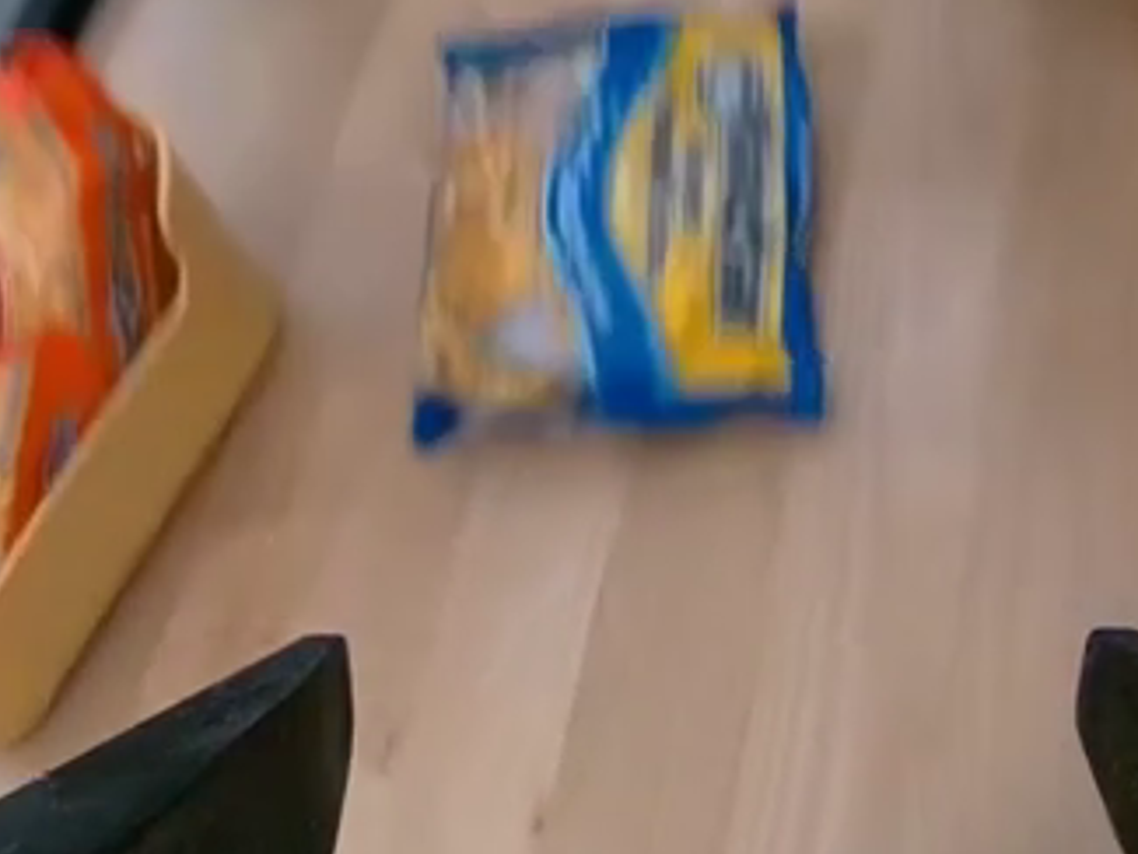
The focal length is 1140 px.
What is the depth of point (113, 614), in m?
0.356
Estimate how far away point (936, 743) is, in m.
0.260
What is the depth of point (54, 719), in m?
0.348
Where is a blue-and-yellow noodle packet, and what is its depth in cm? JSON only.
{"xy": [621, 204], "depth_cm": 31.6}
